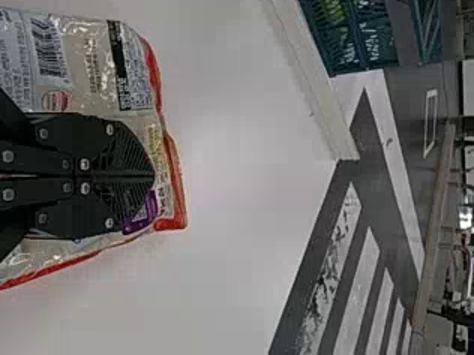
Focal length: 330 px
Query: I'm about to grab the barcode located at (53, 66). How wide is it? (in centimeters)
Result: 1.3 cm
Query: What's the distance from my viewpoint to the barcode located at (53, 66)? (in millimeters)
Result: 194 mm
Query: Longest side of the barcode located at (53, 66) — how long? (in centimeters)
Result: 3.2 cm
